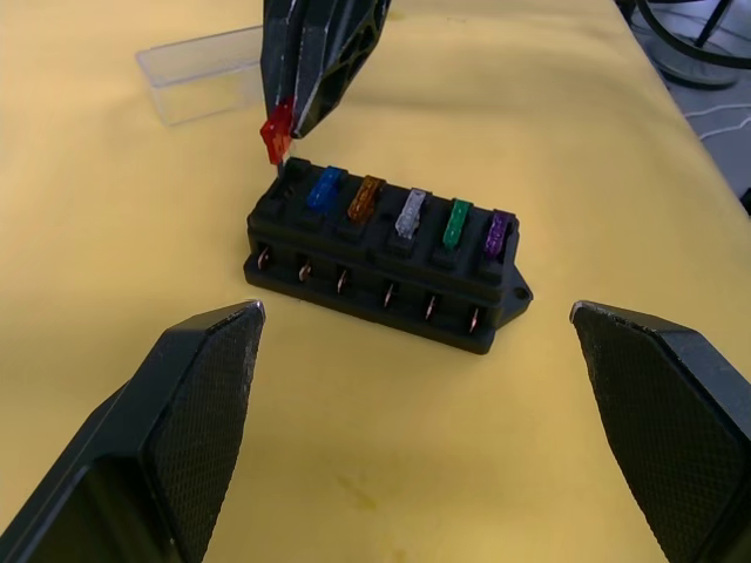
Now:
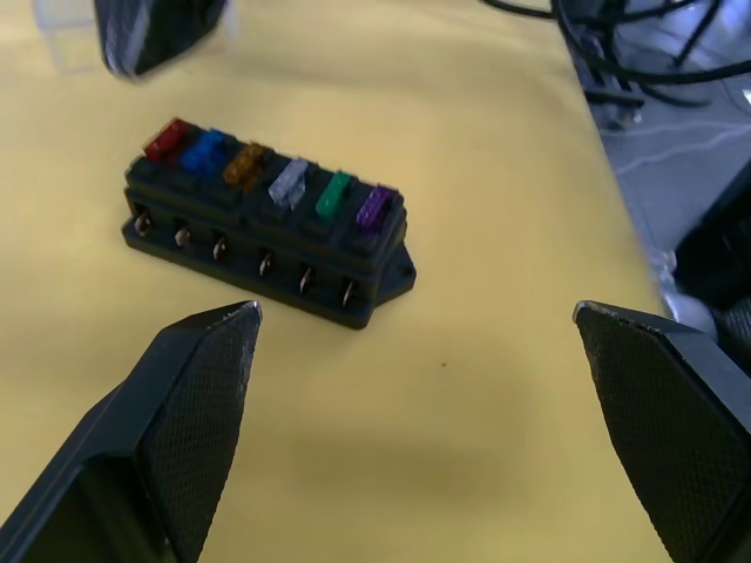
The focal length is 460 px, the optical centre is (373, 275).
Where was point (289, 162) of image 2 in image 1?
[408, 194]
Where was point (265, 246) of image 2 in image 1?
[390, 278]
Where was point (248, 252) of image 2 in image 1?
[371, 284]
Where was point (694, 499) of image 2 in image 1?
on the gripper
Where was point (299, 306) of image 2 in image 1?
[423, 334]
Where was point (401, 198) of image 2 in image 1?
[517, 222]
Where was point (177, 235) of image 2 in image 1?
[301, 270]
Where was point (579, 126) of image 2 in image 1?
[657, 133]
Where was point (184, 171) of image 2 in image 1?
[307, 209]
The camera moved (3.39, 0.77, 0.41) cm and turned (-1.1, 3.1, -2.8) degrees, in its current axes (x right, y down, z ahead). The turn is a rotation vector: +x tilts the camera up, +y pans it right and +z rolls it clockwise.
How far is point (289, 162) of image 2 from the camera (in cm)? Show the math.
In image 1: (408, 194)
Lens distortion: small
With the camera's turn undone = (408, 194) rotated by (1.1, -3.1, 2.8) degrees = (387, 186)
Parallax in x = 387 - 289 = 98 px
Pixels from centre = 387 - 373 = 14 px
Depth = (focal length * move right - pixels from centre * move ahead) / parallax = (460 * 3.39 - 14 * 0.41) / 98 = (1559.4 - 5.74) / 98 = 1553.66 / 98 = 15.9 cm
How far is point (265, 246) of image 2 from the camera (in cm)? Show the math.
In image 1: (390, 278)
Lens distortion: small
With the camera's turn undone = (390, 278) rotated by (1.1, -3.1, 2.8) degrees = (365, 269)
Parallax in x = 365 - 265 = 100 px
Pixels from centre = 365 - 373 = -8 px
Depth = (focal length * move right - pixels from centre * move ahead) / parallax = (460 * 3.39 - (-8) * 0.41) / 100 = (1559.4 - (-3.28)) / 100 = 1562.68 / 100 = 15.6 cm
